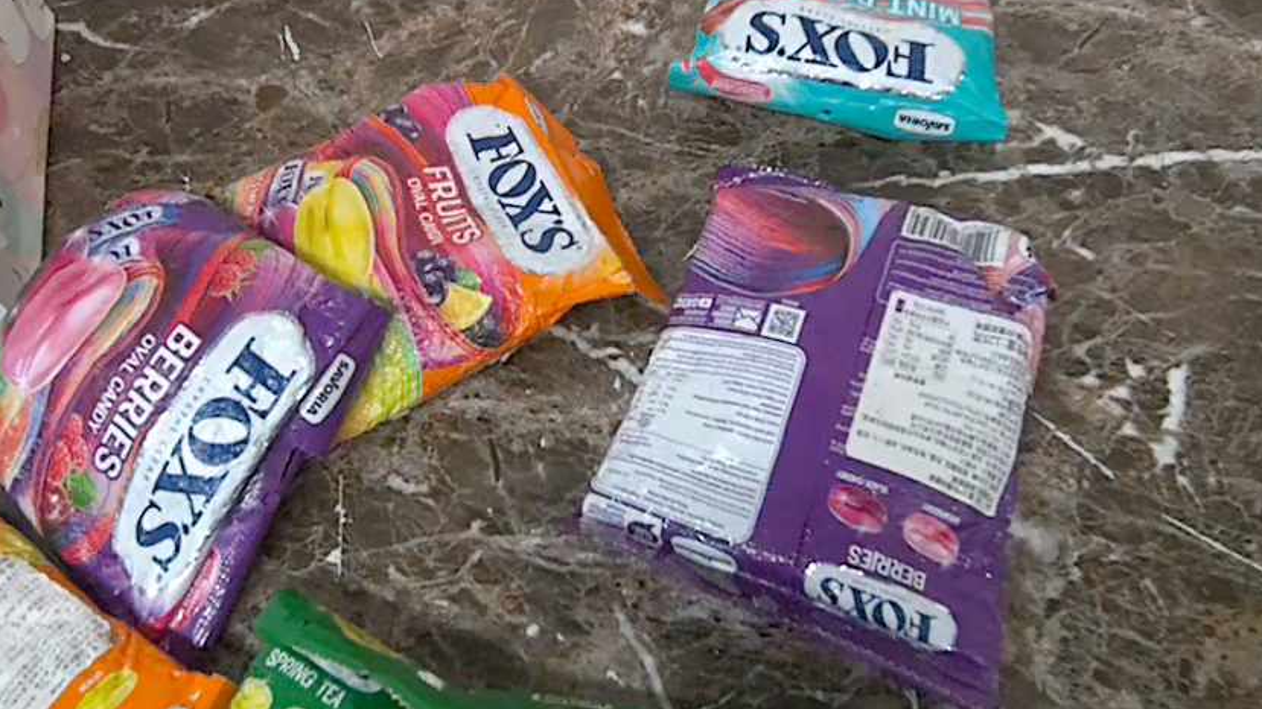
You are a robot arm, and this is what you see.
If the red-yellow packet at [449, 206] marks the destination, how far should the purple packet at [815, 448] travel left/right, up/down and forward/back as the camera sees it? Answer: left 12.4 cm, up 7.5 cm and forward 7.9 cm
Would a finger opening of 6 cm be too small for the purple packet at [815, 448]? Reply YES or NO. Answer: YES
